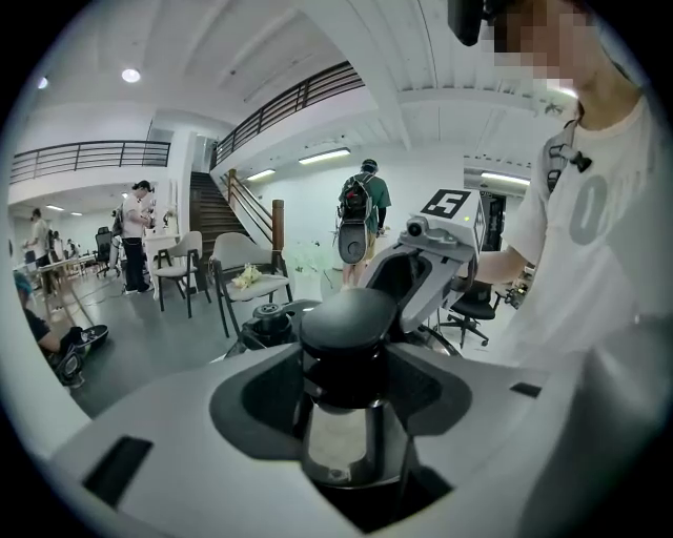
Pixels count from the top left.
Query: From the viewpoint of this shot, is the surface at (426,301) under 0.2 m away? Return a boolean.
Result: true
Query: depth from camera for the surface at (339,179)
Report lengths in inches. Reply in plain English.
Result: From the viewpoint of this photo, the surface at (339,179) is 128.1 in away.
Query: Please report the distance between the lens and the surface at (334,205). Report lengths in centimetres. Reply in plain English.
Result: Seen from the camera, the surface at (334,205) lies at a depth of 343.3 cm.
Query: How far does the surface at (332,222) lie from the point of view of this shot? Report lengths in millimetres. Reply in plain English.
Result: The surface at (332,222) appears at a camera distance of 3539 mm.
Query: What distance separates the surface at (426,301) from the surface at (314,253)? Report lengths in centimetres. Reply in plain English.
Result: The segment joining the surface at (426,301) and the surface at (314,253) has a length of 28.3 cm.
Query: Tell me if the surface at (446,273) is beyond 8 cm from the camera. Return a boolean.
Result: true
